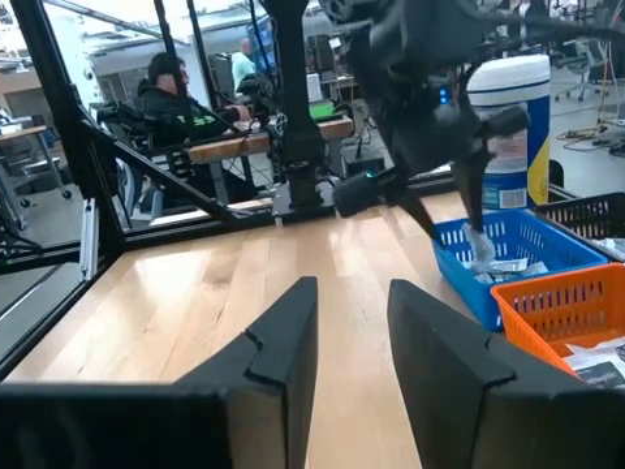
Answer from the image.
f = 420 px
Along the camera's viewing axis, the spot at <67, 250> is 29 in out.
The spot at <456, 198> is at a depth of 29 in.
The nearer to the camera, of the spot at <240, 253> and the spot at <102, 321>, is the spot at <102, 321>.
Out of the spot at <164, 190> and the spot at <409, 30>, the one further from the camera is the spot at <164, 190>.
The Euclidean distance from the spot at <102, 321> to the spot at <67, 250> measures 11 in.
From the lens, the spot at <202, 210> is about 30 in away.
